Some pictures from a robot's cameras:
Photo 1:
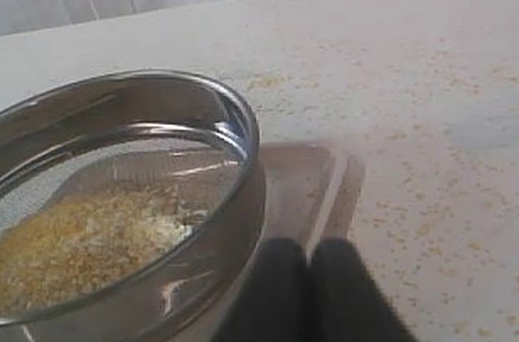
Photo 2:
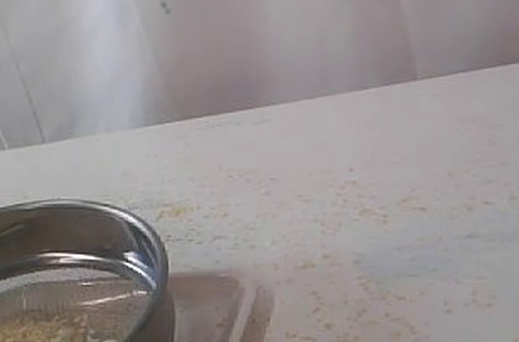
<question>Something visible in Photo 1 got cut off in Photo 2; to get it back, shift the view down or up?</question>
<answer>down</answer>
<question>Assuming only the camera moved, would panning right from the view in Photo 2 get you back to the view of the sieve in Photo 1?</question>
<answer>no</answer>
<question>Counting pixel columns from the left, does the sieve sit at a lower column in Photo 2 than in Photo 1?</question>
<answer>yes</answer>
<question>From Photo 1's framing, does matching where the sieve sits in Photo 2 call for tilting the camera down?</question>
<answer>no</answer>
